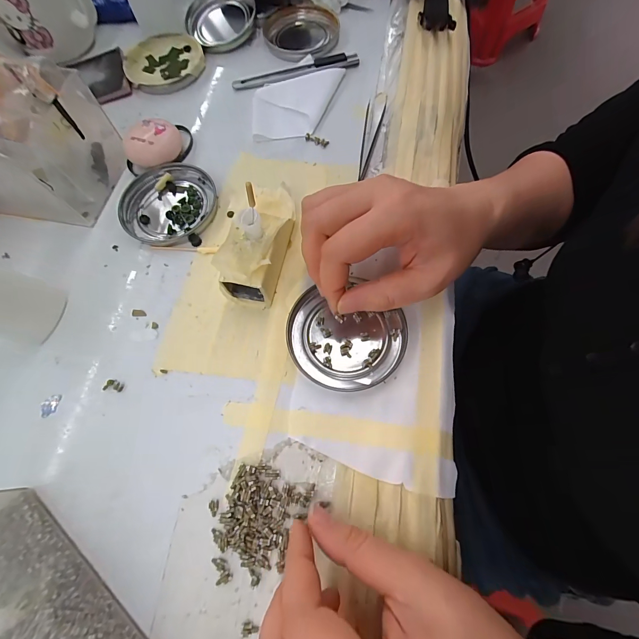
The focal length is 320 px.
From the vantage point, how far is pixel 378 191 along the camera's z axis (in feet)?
0.58

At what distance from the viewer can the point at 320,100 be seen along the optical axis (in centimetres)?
29.8

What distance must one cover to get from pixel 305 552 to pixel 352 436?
6.7 cm

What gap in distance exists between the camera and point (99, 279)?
25.2cm

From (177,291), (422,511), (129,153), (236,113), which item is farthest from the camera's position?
(236,113)

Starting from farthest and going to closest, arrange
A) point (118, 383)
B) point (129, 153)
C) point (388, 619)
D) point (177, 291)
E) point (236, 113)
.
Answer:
point (236, 113), point (129, 153), point (177, 291), point (118, 383), point (388, 619)

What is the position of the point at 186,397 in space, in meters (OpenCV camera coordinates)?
(-0.090, 0.053, 0.215)

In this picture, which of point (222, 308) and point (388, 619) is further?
point (222, 308)

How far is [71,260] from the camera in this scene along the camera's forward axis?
258mm

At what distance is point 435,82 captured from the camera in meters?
0.30

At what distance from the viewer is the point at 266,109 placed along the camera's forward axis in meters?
0.30

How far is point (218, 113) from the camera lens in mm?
312

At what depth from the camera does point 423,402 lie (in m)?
0.21

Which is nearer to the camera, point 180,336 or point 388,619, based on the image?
point 388,619

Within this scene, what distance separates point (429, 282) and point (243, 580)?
19.8 centimetres

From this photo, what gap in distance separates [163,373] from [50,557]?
0.361 feet

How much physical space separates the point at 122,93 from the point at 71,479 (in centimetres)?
34.8

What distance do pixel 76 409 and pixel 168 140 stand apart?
224 mm

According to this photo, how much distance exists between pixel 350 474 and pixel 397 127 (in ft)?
0.94

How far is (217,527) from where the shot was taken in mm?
186

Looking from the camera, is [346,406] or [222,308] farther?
[222,308]

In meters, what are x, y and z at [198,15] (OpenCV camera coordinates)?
(-0.133, -0.333, 0.350)

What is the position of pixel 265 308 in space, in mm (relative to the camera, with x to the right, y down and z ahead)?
(-39, -8, 233)
